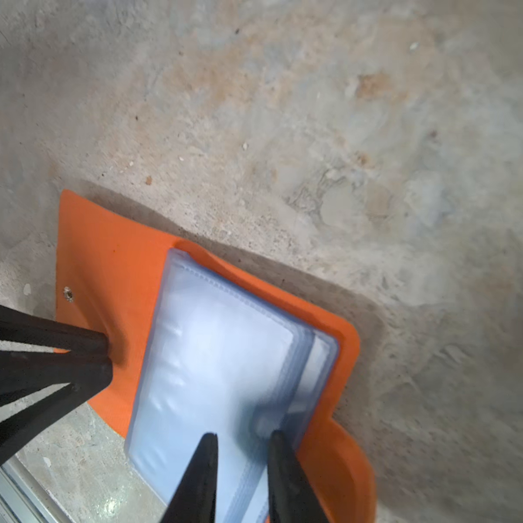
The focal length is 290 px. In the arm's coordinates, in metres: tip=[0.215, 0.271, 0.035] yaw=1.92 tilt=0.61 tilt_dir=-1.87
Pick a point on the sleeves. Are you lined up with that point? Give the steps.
Sleeves: pixel (210, 361)
Going straight down, the gripper lands at: (247, 434)
Error right in the picture ≈ -0.016 m
Error up in the picture ≈ 0.021 m
Picture right, in the arm's axes = (cos(yaw), sin(yaw)) = (cos(1.92), sin(1.92)) = (-0.342, 0.940)
Picture up, in the arm's axes = (-sin(yaw), cos(yaw)) = (-0.940, -0.342)
Move = error right × picture right + error up × picture up = -0.016 × (-0.342, 0.940) + 0.021 × (-0.940, -0.342) = (-0.014, -0.022) m
New position = tip + move = (0.215, 0.271) + (-0.014, -0.022) = (0.201, 0.249) m
Distance to move = √((-0.014)² + (-0.022)²) = 0.026 m
Lined up (within 0.02 m)? 0.026 ≥ 0.02, so no
